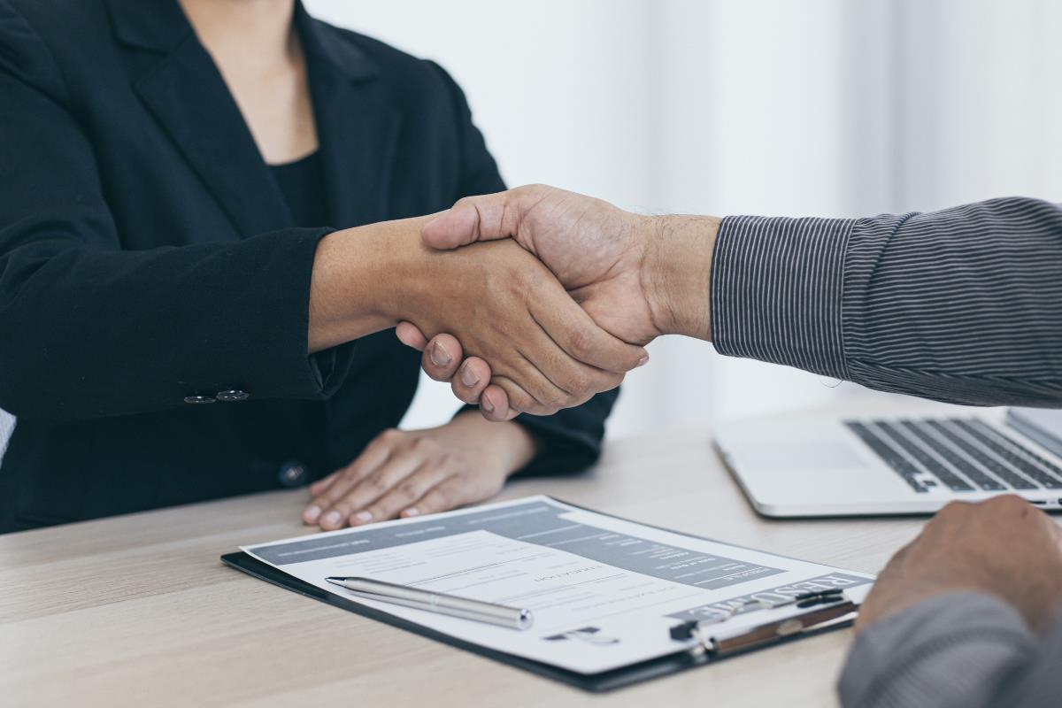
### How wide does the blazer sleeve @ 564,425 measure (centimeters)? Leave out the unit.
13.5

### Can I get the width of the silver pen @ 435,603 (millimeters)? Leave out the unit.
11

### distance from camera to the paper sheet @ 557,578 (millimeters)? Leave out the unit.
941

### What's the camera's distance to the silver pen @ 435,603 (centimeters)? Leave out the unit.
89.0

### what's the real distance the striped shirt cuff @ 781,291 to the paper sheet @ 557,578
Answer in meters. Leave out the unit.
0.272

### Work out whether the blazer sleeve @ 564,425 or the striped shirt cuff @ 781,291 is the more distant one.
blazer sleeve

